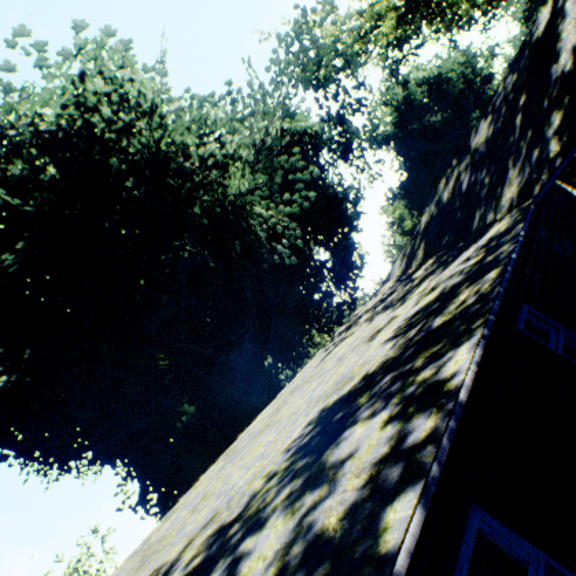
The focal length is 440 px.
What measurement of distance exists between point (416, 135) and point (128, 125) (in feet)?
230

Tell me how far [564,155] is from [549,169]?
0.35m

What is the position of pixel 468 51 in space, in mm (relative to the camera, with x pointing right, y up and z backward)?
(32942, 42325, -84966)

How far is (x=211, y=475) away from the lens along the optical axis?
818cm

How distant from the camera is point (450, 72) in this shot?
3165 inches

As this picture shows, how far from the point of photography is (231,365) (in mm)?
21576

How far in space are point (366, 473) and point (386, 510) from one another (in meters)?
0.66

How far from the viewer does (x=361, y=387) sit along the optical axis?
5.57m

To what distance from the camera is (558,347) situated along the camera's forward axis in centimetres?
718

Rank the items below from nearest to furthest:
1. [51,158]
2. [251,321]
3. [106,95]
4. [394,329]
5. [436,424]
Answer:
[436,424], [394,329], [106,95], [51,158], [251,321]

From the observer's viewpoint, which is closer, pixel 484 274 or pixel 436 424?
pixel 436 424

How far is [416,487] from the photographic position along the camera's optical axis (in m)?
2.49

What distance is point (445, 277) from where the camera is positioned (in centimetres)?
809

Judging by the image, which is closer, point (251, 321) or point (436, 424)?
point (436, 424)

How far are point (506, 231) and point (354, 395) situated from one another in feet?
14.0

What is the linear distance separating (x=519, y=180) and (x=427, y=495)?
340 inches

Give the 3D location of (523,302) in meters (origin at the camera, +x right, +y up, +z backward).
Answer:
(4.37, -0.30, -8.09)

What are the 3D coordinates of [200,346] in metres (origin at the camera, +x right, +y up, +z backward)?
(-4.66, -3.25, -23.50)

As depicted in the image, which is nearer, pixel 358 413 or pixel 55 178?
pixel 358 413

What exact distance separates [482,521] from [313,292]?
18.1m

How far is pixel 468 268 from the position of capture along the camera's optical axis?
7.25 m

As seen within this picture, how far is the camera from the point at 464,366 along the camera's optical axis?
362 cm

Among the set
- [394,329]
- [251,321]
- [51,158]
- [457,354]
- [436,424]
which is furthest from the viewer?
[251,321]
